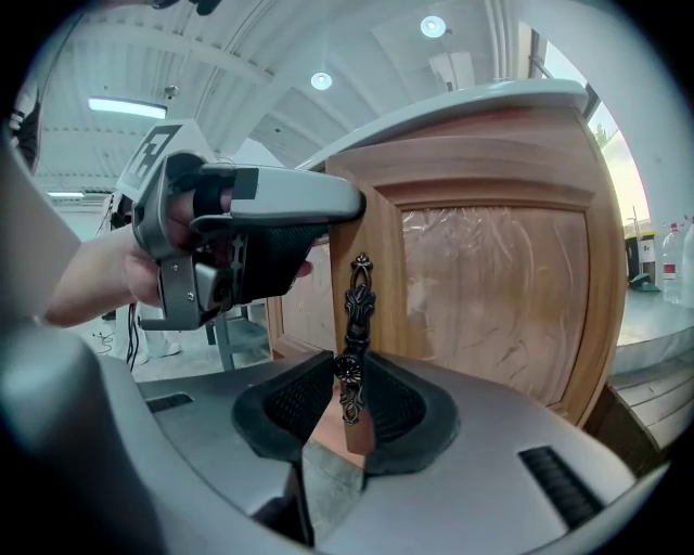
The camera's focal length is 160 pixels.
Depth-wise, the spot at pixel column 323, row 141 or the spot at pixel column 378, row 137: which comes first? The closer one is the spot at pixel column 378, row 137.
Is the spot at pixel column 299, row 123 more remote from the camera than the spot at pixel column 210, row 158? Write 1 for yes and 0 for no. 1
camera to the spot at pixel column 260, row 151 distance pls Maybe 3.39 m.
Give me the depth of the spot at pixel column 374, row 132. Somewhere near 0.18 m.
